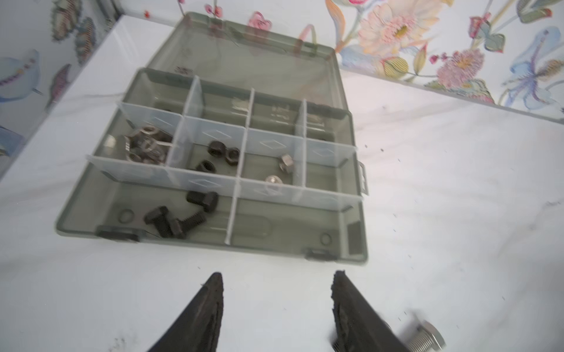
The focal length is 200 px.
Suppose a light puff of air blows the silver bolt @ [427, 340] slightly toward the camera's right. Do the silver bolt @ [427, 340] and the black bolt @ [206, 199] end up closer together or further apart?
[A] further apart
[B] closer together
A
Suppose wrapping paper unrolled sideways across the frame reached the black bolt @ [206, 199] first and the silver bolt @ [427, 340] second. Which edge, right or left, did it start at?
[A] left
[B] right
A
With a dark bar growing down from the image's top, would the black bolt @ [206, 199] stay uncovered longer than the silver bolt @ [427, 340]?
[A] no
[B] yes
A
